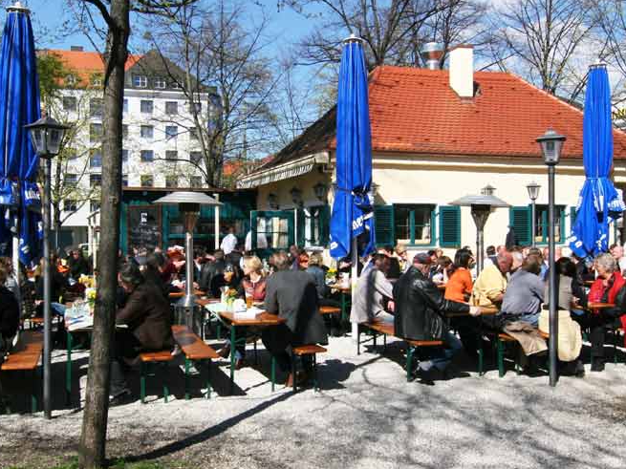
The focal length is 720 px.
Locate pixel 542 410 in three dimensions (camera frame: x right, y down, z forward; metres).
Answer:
(2.24, 1.72, 7.06)

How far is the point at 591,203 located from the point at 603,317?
538cm

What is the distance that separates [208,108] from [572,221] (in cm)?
1878

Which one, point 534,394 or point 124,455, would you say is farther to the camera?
point 534,394

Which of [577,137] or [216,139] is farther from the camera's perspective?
[216,139]

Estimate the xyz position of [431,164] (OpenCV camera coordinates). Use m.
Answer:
(2.90, -1.71, 17.70)

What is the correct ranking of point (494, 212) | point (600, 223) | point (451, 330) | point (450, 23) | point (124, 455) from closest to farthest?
point (124, 455), point (451, 330), point (600, 223), point (494, 212), point (450, 23)

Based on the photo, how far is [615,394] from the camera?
7.65 m

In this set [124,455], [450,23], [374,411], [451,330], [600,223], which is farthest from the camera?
[450,23]

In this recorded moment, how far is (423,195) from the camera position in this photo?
17634 mm

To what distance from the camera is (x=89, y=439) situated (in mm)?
5002

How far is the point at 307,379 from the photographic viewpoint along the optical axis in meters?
8.09

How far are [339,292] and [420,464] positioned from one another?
698cm

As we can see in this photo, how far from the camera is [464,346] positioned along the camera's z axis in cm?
988

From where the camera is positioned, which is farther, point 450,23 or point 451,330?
point 450,23

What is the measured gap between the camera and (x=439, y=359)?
26.9 feet

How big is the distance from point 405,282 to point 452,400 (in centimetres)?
146

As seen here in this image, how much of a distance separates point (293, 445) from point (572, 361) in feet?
13.4

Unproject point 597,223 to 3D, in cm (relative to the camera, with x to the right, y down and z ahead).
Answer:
(551, -20, 1403)

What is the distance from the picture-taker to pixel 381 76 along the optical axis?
67.4ft

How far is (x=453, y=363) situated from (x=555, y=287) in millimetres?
1848

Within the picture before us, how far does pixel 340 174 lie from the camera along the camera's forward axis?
1107 cm

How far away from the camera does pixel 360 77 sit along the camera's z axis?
429 inches
